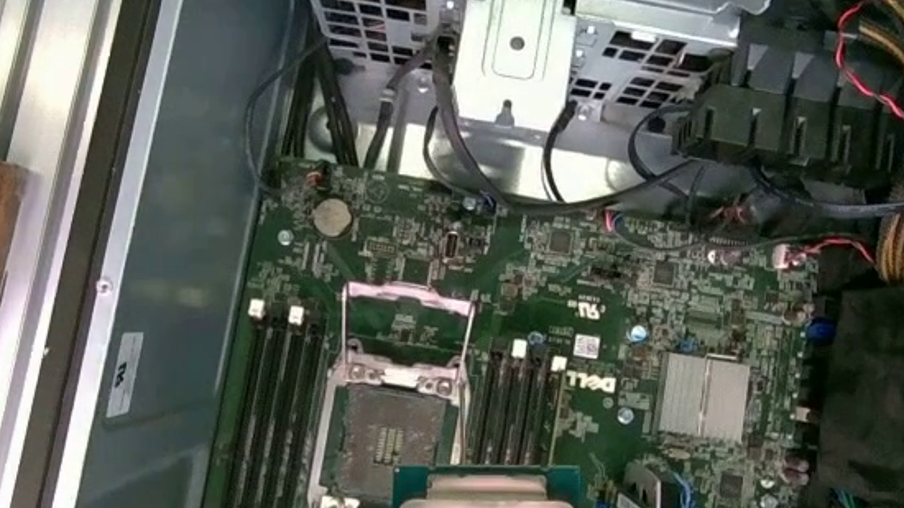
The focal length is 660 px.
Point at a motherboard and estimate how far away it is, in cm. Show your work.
Location: (421, 324)
Edge pixels: (228, 374), (805, 468)
Size in pixels = √((805 - 228)² + (468 - 374)²) = 585 px
Real size ≈ 30.6 cm
Distance from the camera = focal length · real size / size in pixels = 660 · 30.6 / 585 = 34.5 cm
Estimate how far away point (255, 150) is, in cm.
33.1
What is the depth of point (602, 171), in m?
0.37
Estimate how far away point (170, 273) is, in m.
0.25
